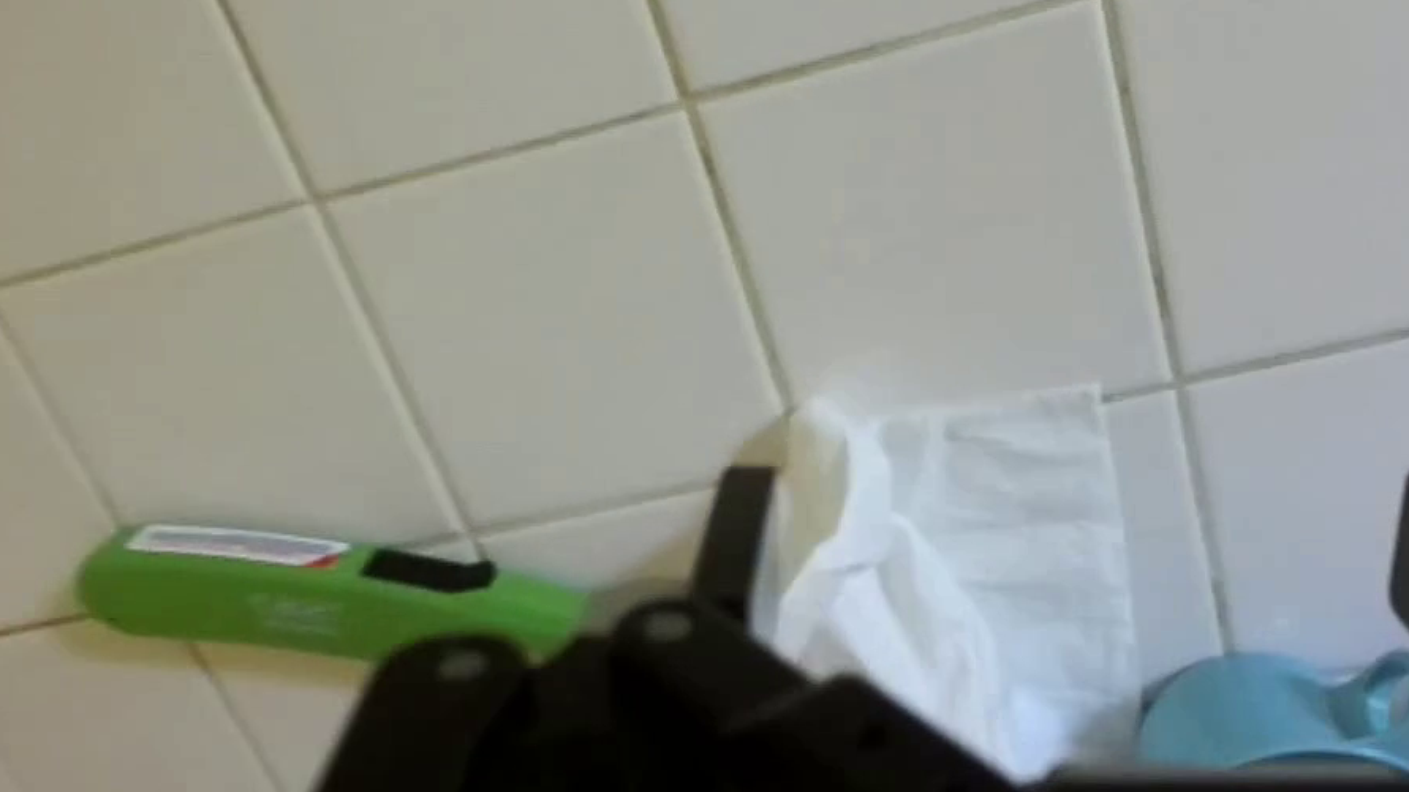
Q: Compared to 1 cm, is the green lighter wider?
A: yes
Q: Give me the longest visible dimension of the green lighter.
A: 16.0 cm
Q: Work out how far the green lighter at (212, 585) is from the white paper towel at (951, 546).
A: 22.7 cm
